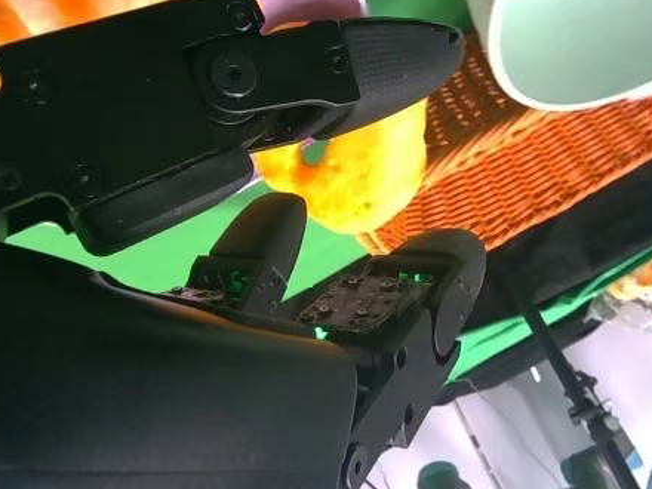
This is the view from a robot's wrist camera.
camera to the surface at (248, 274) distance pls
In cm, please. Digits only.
13.5
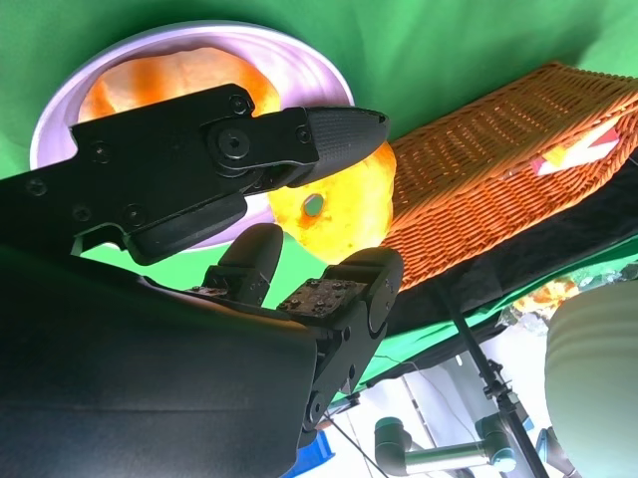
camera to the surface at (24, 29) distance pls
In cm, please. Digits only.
17.5
